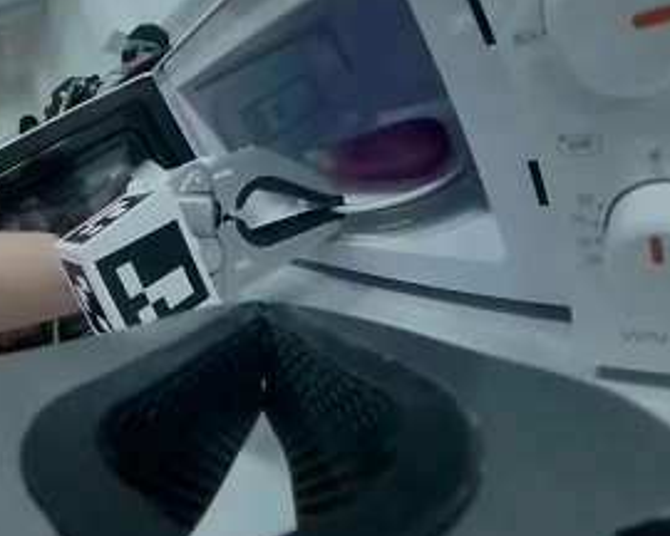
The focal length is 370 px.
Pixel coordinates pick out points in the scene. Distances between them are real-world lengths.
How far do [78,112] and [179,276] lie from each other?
0.736 ft

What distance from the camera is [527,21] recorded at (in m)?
0.09

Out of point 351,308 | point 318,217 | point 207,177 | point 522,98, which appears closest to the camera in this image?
point 522,98

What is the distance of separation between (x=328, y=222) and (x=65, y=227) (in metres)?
0.27

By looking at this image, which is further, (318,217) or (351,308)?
(351,308)

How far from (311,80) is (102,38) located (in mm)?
2335

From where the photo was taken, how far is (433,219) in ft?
0.93

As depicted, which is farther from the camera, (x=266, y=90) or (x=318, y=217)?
(x=266, y=90)

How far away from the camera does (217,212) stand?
0.771ft

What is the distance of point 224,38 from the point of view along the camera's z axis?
22.6cm

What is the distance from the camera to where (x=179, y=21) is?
169.2 cm

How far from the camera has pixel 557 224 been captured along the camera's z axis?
5.59 inches

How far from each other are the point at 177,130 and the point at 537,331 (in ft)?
1.17

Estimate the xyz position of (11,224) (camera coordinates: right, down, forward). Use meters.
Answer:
(-0.306, -0.017, 0.288)

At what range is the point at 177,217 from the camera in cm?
19.7

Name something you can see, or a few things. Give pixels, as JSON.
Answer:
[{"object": "eggplant", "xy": [380, 152]}, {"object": "plate", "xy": [423, 194]}]

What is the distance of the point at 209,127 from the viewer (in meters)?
0.36

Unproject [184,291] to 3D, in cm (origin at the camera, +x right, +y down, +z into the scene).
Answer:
(-8.2, 1.6, 20.7)
